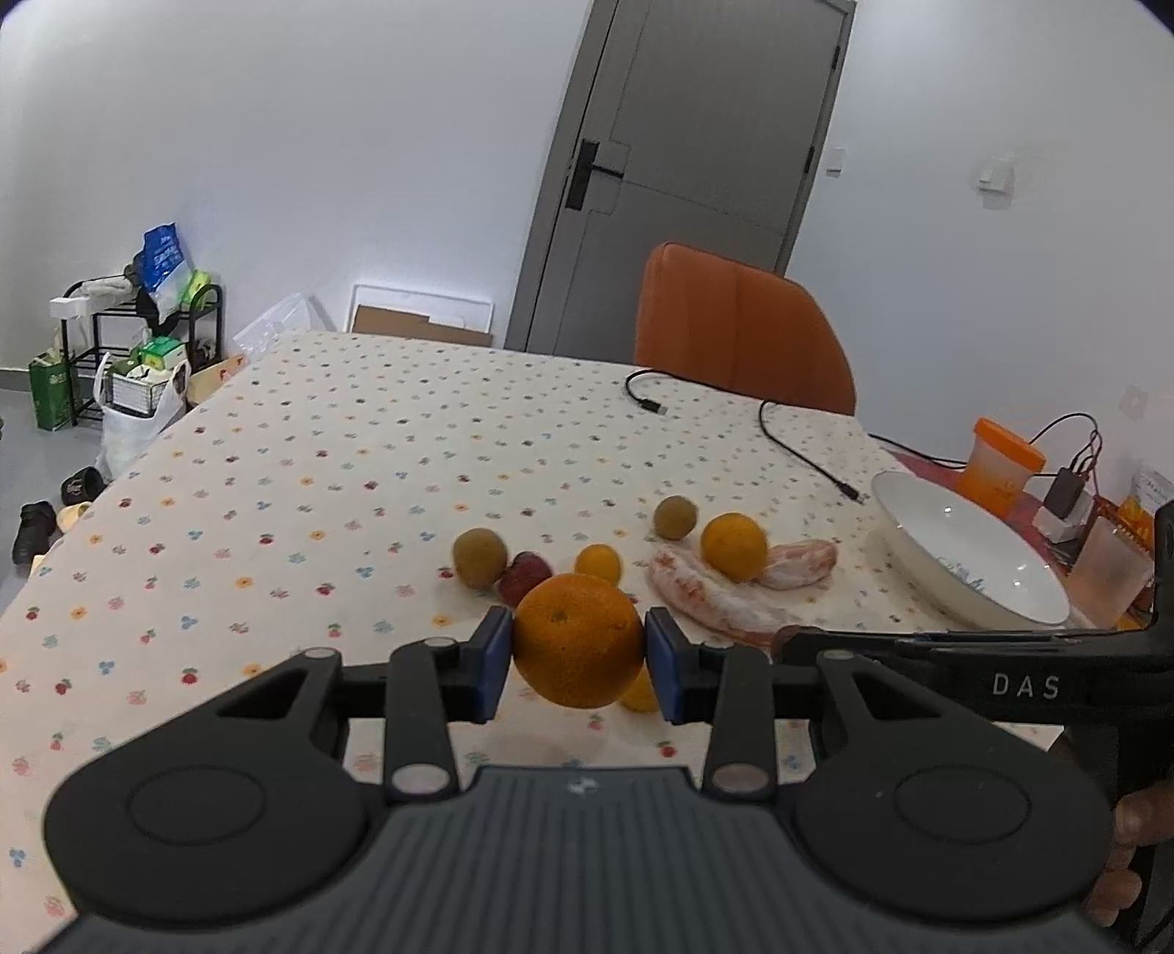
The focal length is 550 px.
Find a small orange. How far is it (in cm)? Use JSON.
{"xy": [577, 630], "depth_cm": 14.0}
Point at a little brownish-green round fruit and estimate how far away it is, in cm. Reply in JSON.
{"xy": [478, 551], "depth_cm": 23.0}
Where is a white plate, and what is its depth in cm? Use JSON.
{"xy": [976, 568], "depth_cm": 38.1}
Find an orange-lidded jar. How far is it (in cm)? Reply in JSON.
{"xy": [1000, 465], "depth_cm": 47.9}
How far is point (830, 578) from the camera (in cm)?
32.0
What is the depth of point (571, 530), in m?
0.302
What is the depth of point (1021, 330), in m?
0.830
